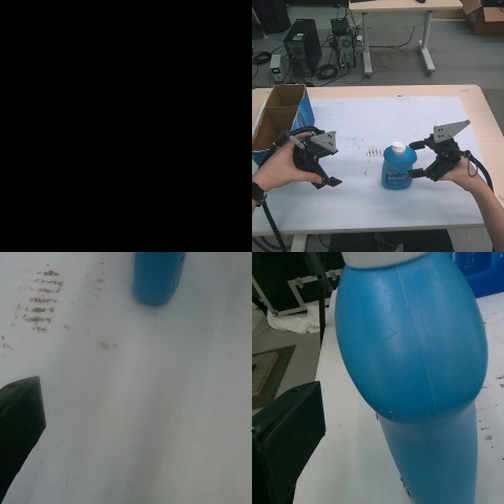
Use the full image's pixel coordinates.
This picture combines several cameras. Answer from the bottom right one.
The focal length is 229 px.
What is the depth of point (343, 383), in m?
0.301
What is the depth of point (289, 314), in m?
1.958
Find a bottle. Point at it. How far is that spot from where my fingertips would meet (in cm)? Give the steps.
Where the fingertips would meet: at (424, 391), depth ≈ 11.2 cm
Bottle: at (418, 373), depth ≈ 6.5 cm
Ahead = object depth - fingertip depth = 6.5 - 11.2 = -4.7 cm
Right of the fingertips ≈ -0.5 cm
Down from the fingertips ≈ -0.8 cm
Distance = √(ahead² + right² + down²) = √((-4.7)² + (-0.5)² + (-0.8)²) = 4.8 cm
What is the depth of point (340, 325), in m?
0.076
